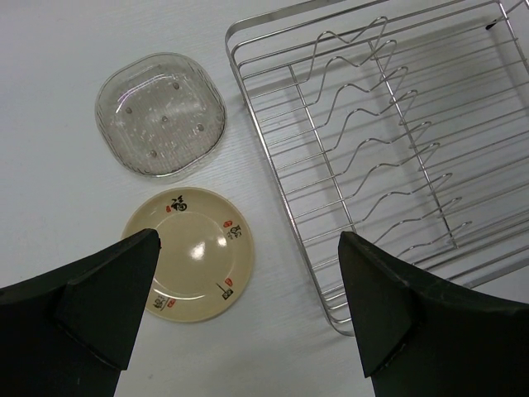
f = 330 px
Is there more horizontal room between the translucent plate seen at x=160, y=111 and the left edge of the photo than between it and the right edge?
(A) yes
(B) no
=> B
Moving sideways, through which edge could the translucent plate seen at x=160, y=111 leave the frame only after the longer trip: right or left?
(A) right
(B) left
=> A
